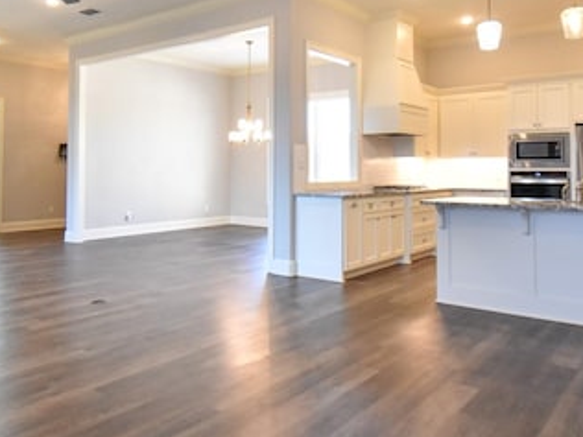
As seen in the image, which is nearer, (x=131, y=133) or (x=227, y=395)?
(x=227, y=395)

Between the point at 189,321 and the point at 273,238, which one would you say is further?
the point at 273,238

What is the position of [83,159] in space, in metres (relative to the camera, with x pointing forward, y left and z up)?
(8.55, 3.28, 0.95)

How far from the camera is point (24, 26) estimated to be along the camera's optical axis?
768 centimetres

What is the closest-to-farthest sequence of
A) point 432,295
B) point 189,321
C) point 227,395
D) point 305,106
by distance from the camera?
1. point 227,395
2. point 189,321
3. point 432,295
4. point 305,106

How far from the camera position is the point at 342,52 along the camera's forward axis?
6744 millimetres

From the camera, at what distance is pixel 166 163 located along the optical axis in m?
10.3

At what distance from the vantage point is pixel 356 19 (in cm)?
699

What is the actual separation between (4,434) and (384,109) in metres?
5.64

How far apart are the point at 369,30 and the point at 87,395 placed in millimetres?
5813

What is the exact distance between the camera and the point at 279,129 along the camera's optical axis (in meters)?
6.05

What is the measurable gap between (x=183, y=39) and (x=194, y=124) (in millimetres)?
3985

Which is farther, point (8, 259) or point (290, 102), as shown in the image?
point (8, 259)

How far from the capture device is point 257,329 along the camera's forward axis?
409cm

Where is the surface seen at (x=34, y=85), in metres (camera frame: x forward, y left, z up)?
(10.13, 4.90, 2.54)

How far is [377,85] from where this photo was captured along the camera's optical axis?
709 centimetres

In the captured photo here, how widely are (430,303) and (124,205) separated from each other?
20.7ft

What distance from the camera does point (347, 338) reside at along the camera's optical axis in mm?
3915

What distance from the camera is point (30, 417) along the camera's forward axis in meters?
2.65

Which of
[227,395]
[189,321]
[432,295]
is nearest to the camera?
[227,395]

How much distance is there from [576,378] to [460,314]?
1361 millimetres

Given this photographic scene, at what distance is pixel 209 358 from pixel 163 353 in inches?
12.7

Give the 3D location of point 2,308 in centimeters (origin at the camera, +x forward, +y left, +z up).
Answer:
(459, 239, -73)
